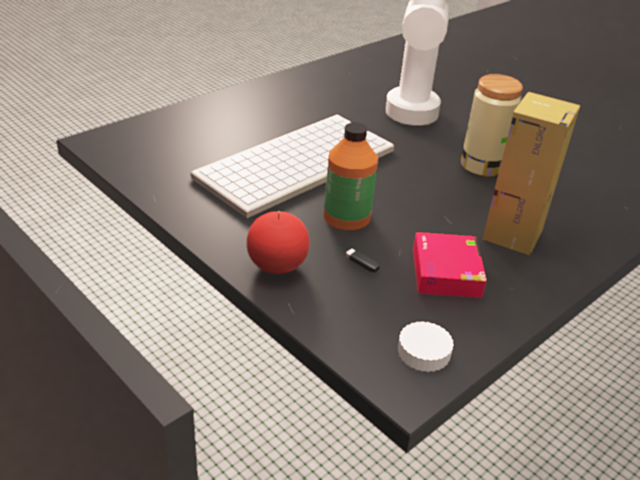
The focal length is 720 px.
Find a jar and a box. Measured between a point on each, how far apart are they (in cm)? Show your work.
Jar: at (490, 124), depth: about 105.5 cm
Box: at (448, 265), depth: about 88.3 cm
Difference in the image plane: about 22.1 cm
Depth difference = 105.5 - 88.3 = 17.2 cm
Straight-line distance = sqrt(difference in the image plane^2 + depth difference^2) = sqrt(22.1^2 + 17.2^2) = 28.0 cm
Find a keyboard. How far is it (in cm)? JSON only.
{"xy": [278, 167], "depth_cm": 106.5}
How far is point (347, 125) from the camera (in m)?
0.925
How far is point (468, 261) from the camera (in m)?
0.892
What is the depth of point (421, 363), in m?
0.772
